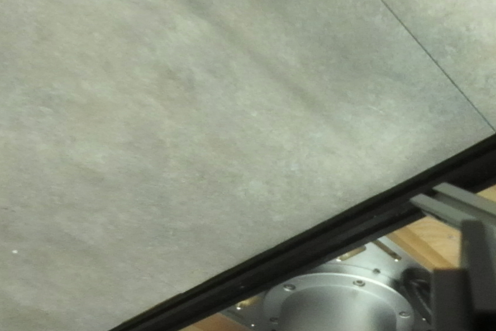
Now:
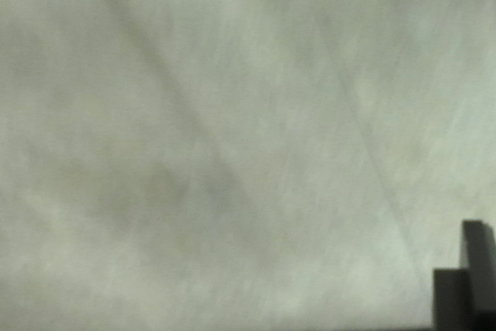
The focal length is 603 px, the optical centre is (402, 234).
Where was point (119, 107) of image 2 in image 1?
[94, 13]
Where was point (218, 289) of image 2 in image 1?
[271, 180]
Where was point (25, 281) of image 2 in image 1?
[112, 242]
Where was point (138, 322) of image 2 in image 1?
[221, 246]
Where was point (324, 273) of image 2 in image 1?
[357, 118]
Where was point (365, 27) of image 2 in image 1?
out of view
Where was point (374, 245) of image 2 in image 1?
[390, 62]
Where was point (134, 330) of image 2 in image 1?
[222, 255]
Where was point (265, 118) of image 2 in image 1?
out of view
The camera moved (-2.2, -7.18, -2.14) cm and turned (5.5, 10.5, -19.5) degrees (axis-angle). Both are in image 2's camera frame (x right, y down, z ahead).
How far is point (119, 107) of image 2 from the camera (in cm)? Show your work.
In image 1: (94, 13)
Lens distortion: small
Corrected for the turn = (94, 13) rotated by (-5.5, -10.5, 19.5) degrees = (50, -57)
Shift in y = -57 - 107 = -164 px
Pixels from centre = -57 - 234 = -291 px
Depth = (focal length * move down - pixels from centre * move ahead) / shift = (603 * (-7.18) - (-291) * (-2.14)) / (-164) = (-4329.54 - 622.74) / (-164) = -4952.28 / (-164) = 30.2 cm
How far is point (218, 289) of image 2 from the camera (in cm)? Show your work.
In image 1: (271, 180)
Lens distortion: small
Corrected for the turn = (271, 180) rotated by (-5.5, -10.5, 19.5) degrees = (170, 174)
Shift in y = 174 - 289 = -115 px
Pixels from centre = 174 - 234 = -60 px
Depth = (focal length * move down - pixels from centre * move ahead) / shift = (603 * (-7.18) - (-60) * (-2.14)) / (-115) = (-4329.54 - 128.4) / (-115) = -4457.94 / (-115) = 38.8 cm
